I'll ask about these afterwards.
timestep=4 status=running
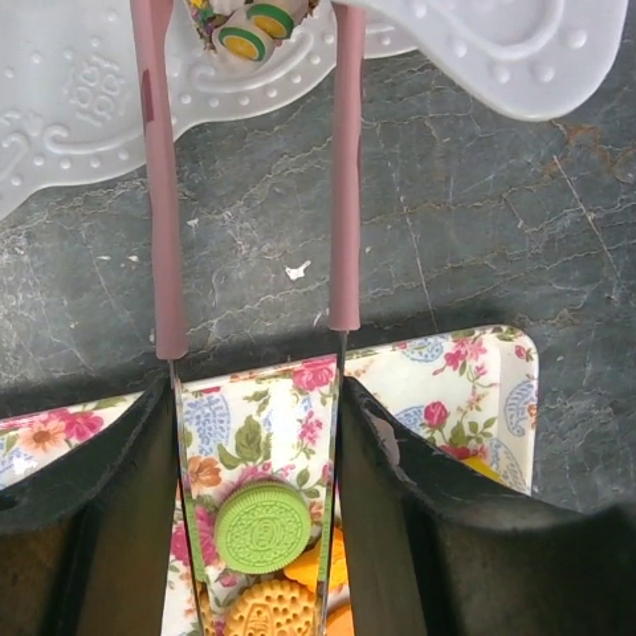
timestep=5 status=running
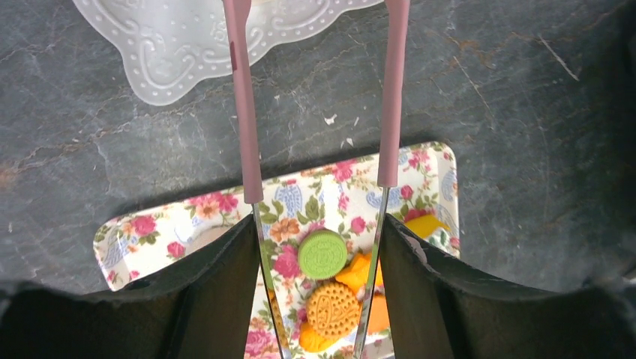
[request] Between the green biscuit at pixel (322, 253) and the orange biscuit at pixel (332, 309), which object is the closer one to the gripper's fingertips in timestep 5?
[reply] The green biscuit
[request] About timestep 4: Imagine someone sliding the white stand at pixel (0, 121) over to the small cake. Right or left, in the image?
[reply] Right
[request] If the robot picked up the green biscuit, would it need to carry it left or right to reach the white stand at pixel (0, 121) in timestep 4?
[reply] Left
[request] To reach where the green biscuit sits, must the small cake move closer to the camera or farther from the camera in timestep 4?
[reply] Farther
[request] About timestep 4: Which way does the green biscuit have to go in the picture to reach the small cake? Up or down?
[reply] Up
